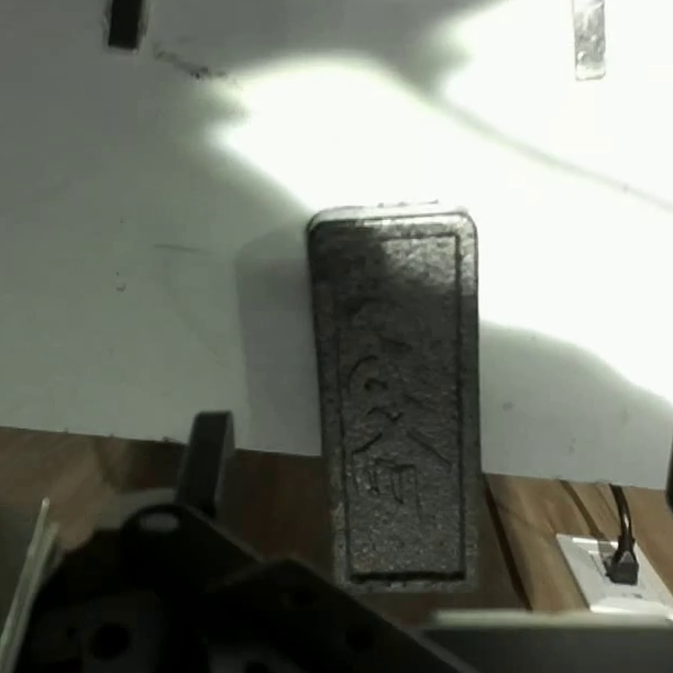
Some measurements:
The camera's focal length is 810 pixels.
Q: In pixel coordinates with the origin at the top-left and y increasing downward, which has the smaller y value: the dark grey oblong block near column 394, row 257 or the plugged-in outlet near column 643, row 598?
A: the dark grey oblong block
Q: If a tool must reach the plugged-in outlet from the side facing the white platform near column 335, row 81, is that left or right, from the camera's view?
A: left
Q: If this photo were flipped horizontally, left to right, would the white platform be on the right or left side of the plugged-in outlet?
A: right
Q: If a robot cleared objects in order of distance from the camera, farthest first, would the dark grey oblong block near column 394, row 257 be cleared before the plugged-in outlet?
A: no
